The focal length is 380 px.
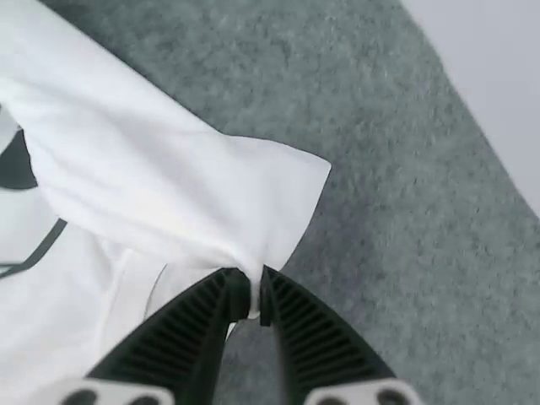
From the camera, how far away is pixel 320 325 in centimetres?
9.8

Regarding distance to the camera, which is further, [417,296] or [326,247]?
[417,296]

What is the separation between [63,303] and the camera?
167 mm

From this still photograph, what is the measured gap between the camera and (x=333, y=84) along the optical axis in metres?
0.24

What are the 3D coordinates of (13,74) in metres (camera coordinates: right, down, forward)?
(-0.104, -0.050, 0.149)

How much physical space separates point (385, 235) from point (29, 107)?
218 millimetres

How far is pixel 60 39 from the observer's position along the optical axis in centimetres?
15.5

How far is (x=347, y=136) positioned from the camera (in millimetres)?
246

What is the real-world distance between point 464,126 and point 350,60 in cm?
11.1

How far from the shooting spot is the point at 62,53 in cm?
15.5

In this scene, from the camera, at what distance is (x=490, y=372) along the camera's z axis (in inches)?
13.09

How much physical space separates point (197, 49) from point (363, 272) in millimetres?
176

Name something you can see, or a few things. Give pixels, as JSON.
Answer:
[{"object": "white shirt", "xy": [153, 194]}]

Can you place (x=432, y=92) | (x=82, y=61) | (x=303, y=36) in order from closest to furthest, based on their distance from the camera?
(x=82, y=61), (x=303, y=36), (x=432, y=92)

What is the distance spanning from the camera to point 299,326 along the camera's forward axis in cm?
9.8

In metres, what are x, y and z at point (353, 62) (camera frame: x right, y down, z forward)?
(0.048, -0.089, 0.242)

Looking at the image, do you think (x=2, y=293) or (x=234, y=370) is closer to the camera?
(x=2, y=293)

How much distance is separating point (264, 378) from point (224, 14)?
0.706 ft
